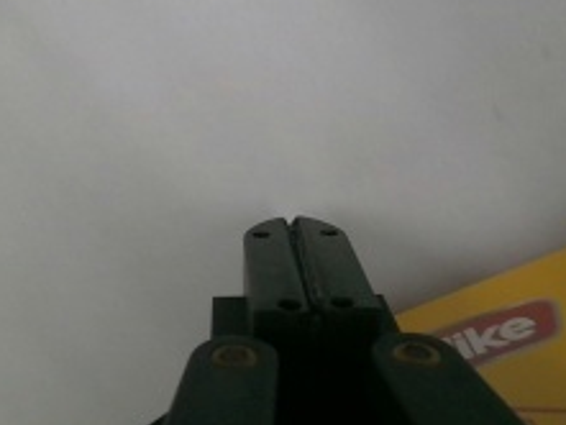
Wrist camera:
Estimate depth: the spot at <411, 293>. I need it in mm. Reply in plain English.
Measured from the camera, the spot at <411, 293> is 138 millimeters away.
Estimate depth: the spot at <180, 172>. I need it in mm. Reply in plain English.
Measured from the camera, the spot at <180, 172> is 130 millimeters away.
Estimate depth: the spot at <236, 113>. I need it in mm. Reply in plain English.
Measured from the camera, the spot at <236, 113> is 126 millimeters away.
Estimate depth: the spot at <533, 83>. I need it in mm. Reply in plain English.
Measured from the camera, the spot at <533, 83> is 124 millimeters away.
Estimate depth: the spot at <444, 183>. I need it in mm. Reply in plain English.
Measured from the camera, the spot at <444, 183> is 130 millimeters away.
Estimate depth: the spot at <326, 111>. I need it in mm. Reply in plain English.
Measured from the camera, the spot at <326, 111> is 126 millimeters away.
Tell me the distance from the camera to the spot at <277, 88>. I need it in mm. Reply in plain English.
The z-distance from the camera to the spot at <277, 88> is 125 millimeters.
